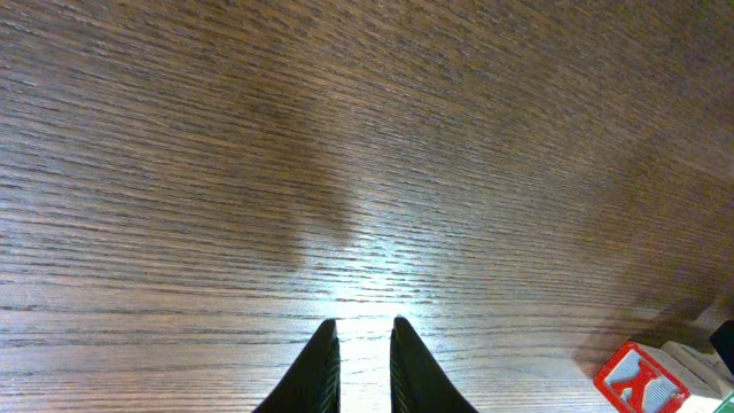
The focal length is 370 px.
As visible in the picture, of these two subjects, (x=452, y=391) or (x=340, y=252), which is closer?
(x=452, y=391)

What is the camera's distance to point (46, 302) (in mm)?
88

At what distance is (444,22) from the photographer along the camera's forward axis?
0.087 m

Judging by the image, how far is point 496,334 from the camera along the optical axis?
14.6 cm

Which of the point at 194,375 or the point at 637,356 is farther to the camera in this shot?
the point at 637,356

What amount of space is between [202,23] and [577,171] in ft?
0.373

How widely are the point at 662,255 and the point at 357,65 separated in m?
0.155

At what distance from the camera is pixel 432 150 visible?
101mm

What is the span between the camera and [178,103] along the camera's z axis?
78mm

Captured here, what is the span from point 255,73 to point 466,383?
143mm

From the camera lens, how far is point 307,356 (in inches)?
2.86

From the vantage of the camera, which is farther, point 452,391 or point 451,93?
point 451,93

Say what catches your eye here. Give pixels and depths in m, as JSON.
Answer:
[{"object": "red-lettered cube", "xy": [642, 379], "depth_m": 0.171}]

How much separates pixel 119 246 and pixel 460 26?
9.6 centimetres

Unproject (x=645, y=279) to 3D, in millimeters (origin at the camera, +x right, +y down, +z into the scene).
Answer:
(120, 31, 160)

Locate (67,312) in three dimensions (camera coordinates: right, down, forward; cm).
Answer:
(-7.4, 2.6, 9.1)

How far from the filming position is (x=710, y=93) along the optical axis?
122mm

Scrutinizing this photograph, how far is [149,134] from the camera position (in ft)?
0.259
